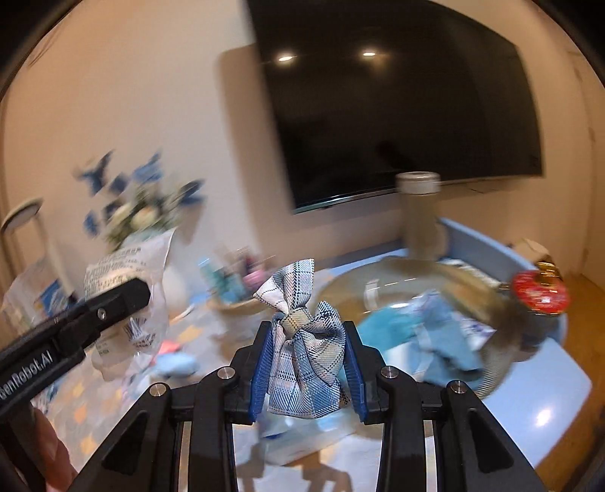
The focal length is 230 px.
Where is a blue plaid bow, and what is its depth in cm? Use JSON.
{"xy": [305, 388], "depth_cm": 9.8}
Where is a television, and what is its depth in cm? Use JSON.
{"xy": [379, 89], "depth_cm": 33.8}
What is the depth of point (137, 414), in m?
0.048
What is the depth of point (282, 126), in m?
0.351
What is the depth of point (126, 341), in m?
0.105
